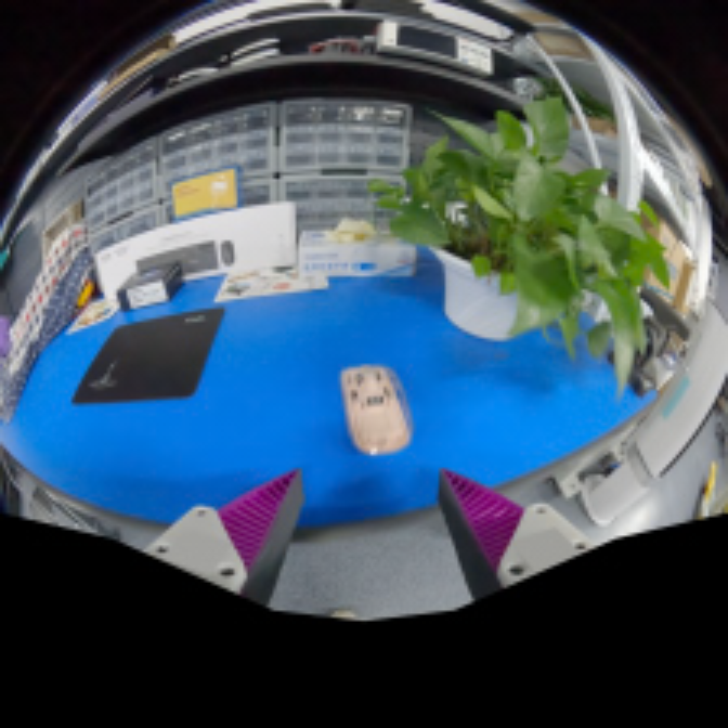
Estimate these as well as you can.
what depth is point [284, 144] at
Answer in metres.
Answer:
Along the camera's viewing axis, point [284, 144] is 0.443 metres out.
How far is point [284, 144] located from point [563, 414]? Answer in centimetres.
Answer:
Going straight from point [284, 144] to point [563, 414] covers 68.1 centimetres.
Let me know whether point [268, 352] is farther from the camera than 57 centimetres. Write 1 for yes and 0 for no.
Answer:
0
